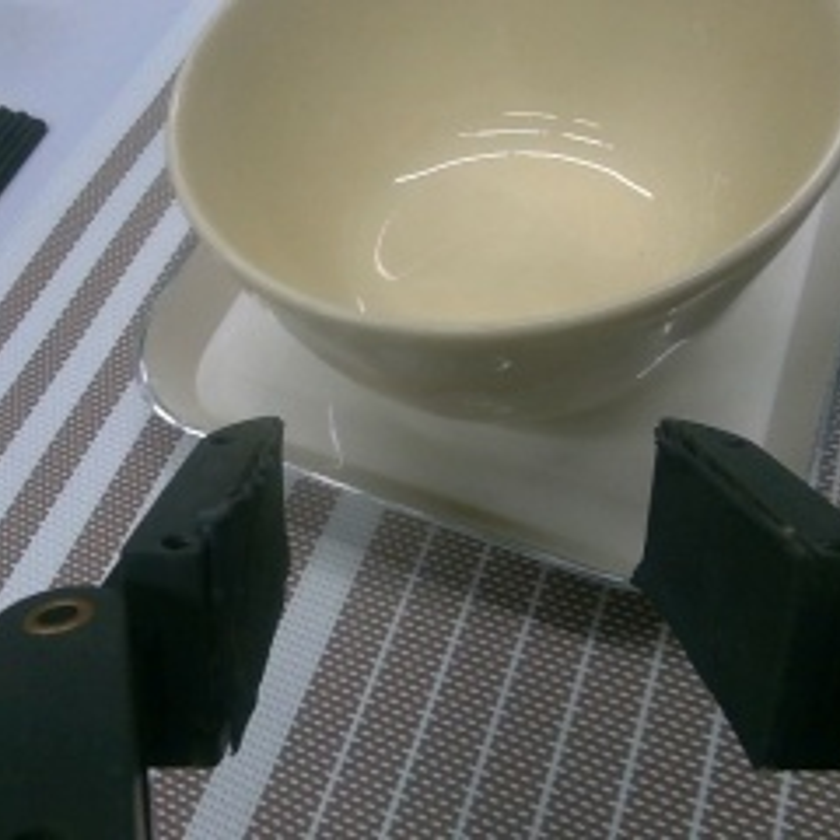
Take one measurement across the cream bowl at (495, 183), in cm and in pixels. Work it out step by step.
Physical size ≈ 9.6 cm
Edges: (187, 210), (806, 210)
Size in the image = 806 - 187 = 619 px
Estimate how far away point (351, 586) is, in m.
0.16
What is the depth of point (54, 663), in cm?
6.2
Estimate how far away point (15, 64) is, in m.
0.28
